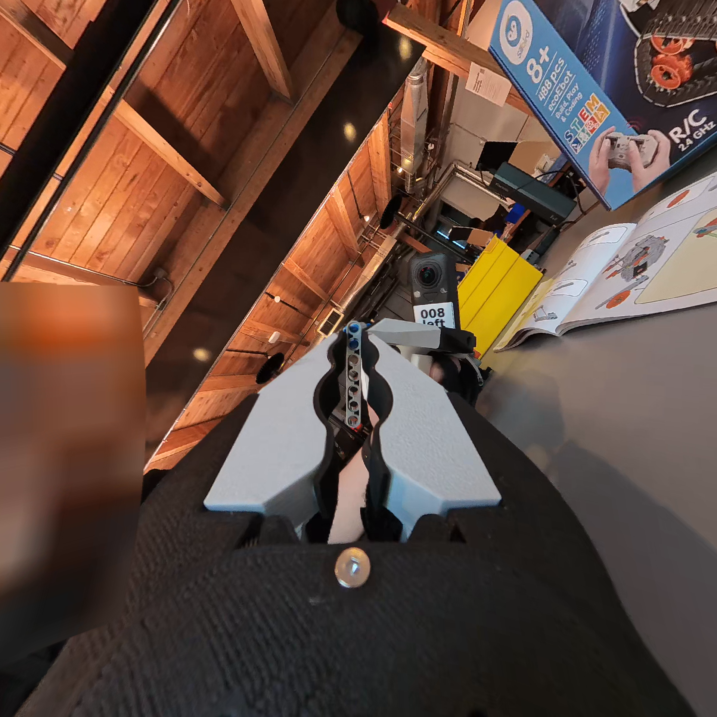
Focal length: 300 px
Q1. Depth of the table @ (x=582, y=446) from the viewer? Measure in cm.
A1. about 16.0 centimetres

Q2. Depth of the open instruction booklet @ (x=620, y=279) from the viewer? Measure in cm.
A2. about 22.1 centimetres

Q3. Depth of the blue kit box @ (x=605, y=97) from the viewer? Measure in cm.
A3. about 24.8 centimetres

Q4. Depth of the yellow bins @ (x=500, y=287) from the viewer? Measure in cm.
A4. about 49.4 centimetres

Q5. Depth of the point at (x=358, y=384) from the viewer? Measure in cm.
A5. about 15.0 centimetres

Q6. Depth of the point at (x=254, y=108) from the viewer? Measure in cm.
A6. about 302.1 centimetres

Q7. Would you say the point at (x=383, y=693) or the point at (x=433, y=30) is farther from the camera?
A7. the point at (x=433, y=30)

